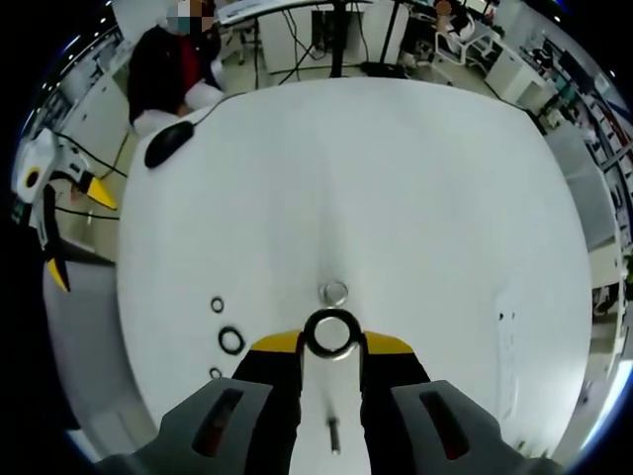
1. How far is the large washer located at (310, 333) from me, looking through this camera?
~12.3 centimeters
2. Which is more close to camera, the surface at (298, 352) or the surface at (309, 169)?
the surface at (298, 352)
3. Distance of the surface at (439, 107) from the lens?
~30.8 centimeters
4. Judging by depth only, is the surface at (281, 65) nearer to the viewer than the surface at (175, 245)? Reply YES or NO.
NO
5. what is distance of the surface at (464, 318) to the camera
~21.5 centimeters
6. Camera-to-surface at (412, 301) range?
~22.1 centimeters
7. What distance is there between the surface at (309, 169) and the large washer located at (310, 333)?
~20.4 centimeters
